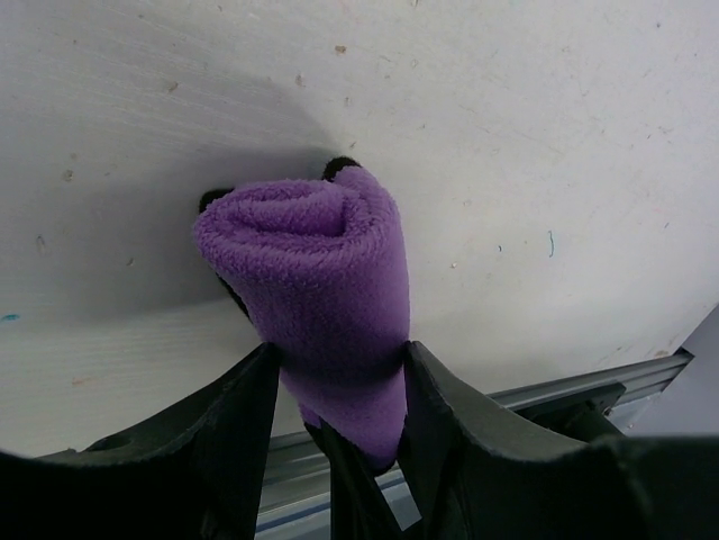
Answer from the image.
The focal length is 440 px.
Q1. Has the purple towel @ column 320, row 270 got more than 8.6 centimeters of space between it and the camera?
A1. yes

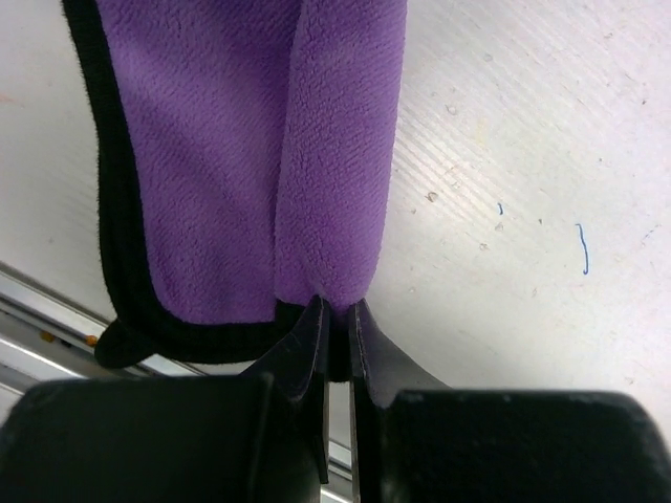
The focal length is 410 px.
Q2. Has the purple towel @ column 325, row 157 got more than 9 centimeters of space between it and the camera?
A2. yes

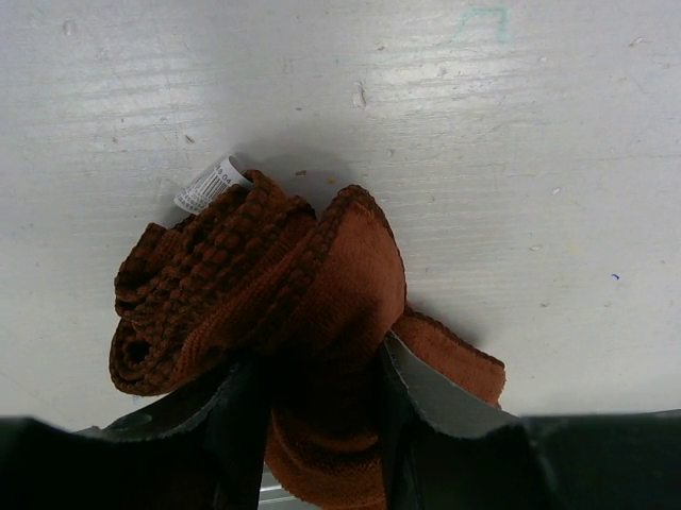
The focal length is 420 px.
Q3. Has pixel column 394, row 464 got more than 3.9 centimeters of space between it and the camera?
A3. yes

